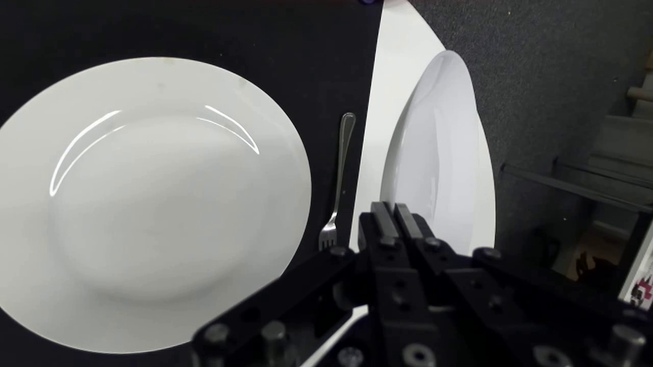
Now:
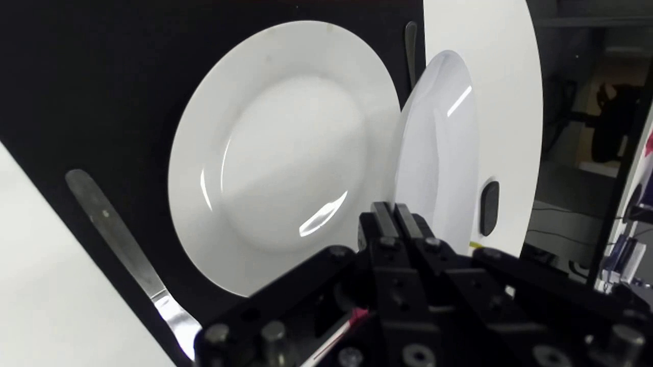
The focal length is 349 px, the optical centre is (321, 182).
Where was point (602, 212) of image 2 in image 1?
out of view
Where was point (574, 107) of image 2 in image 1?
[554, 266]
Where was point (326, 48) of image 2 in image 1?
[234, 101]
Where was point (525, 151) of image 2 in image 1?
hidden
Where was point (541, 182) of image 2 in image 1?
hidden
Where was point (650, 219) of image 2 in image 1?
out of view
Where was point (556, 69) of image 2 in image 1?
[542, 224]
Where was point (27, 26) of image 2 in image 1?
out of view
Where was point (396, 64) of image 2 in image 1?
[323, 150]
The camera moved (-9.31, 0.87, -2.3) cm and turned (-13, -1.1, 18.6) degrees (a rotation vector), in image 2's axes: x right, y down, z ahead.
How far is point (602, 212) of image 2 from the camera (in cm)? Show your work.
Match in image 1: out of view, so can't triangulate
Estimated depth ≈ 213.0 cm
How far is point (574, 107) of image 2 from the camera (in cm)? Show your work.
Match in image 1: (554, 266)
Lens distortion: small
Corrected for the turn = (554, 266) rotated by (13, 1.1, -18.6) degrees = (565, 107)
Parallax in x = 565 − 574 = -9 px, too small to triangulate
Estimated depth ≈ 289.1 cm
